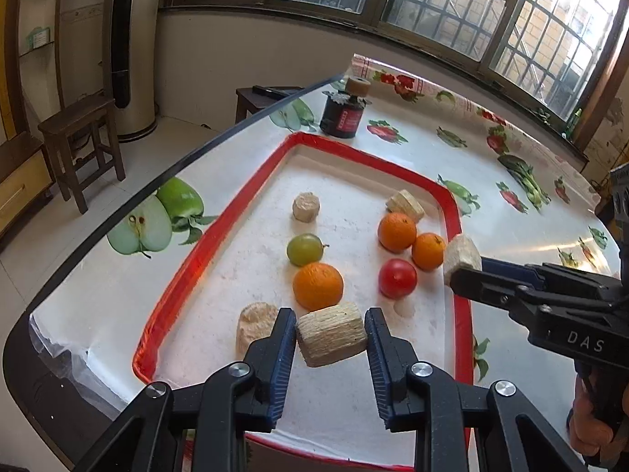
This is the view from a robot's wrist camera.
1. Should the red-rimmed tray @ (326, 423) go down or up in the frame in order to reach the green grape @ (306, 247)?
Up
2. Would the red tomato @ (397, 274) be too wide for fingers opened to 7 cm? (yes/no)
No
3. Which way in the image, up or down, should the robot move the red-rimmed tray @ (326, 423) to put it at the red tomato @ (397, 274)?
Up
